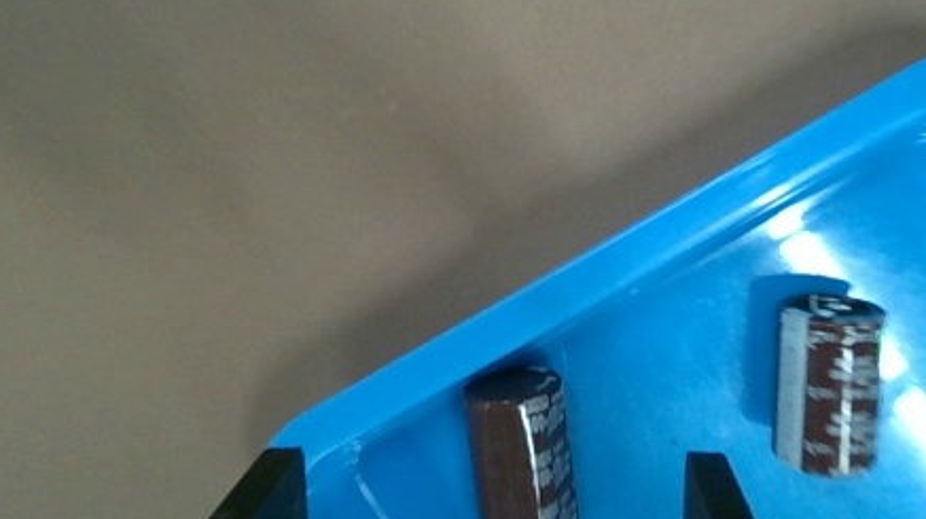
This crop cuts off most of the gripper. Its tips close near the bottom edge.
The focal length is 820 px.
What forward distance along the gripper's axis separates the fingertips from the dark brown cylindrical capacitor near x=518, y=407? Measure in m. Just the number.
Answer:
0.062
